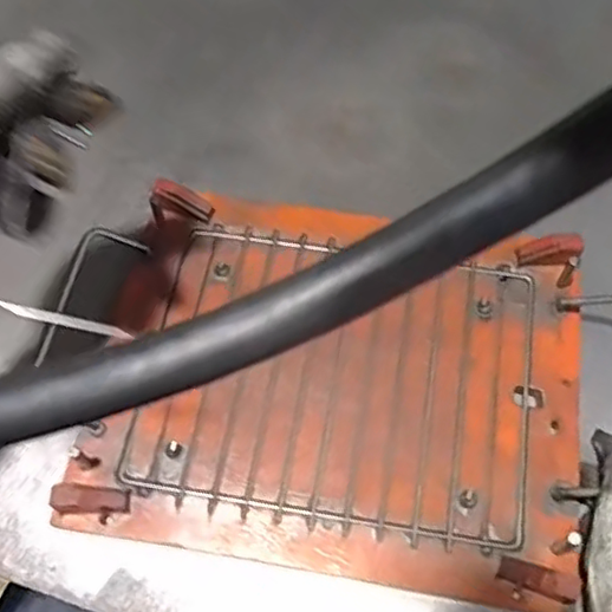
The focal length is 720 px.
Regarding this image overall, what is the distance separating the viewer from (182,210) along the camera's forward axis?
1.687 feet

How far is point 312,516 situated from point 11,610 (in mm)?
284

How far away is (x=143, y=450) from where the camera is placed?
0.446m

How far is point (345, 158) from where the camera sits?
1.815 feet

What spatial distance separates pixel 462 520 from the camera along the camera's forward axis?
0.421 meters

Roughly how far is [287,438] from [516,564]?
15.1 centimetres

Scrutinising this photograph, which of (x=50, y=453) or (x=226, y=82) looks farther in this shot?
(x=226, y=82)

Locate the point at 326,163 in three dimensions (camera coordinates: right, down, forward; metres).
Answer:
(0.016, -0.109, 0.551)

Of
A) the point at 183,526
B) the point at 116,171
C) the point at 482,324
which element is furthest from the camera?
the point at 116,171

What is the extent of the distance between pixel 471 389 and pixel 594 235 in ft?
0.525

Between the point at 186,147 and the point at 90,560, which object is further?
the point at 186,147

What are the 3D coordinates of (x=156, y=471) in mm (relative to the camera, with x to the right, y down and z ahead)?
(-91, 101, 440)

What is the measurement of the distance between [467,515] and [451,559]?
2.7cm

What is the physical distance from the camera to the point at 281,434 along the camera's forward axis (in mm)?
447

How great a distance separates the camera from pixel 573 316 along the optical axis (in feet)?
1.565

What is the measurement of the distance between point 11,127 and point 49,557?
254 millimetres

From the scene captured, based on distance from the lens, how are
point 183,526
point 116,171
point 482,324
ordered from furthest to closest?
1. point 116,171
2. point 482,324
3. point 183,526

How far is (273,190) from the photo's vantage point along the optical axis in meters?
0.541

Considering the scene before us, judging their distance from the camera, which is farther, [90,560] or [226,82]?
[226,82]

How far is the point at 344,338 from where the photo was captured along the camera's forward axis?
0.473m

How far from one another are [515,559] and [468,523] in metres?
0.032

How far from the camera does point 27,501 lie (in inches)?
17.64

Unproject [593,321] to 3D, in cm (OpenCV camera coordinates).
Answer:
(19.3, 1.1, 47.9)
